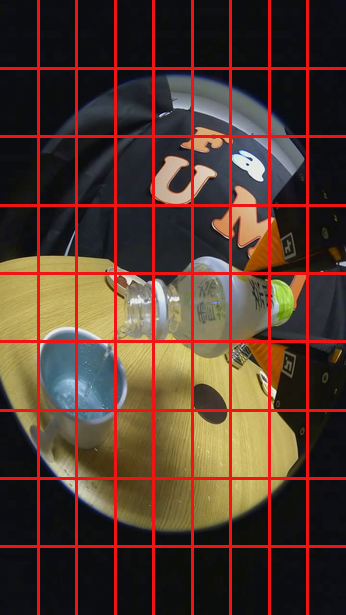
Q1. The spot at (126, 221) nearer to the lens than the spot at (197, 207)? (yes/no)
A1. no

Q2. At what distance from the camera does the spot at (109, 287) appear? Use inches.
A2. 18.2 inches

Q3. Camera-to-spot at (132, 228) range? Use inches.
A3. 26.1 inches

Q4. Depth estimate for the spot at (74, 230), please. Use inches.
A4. 25.7 inches

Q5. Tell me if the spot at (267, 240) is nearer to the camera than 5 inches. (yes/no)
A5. yes

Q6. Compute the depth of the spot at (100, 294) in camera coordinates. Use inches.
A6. 15.6 inches

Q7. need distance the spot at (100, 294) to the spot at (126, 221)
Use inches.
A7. 18.2 inches

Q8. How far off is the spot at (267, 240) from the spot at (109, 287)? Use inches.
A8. 19.6 inches

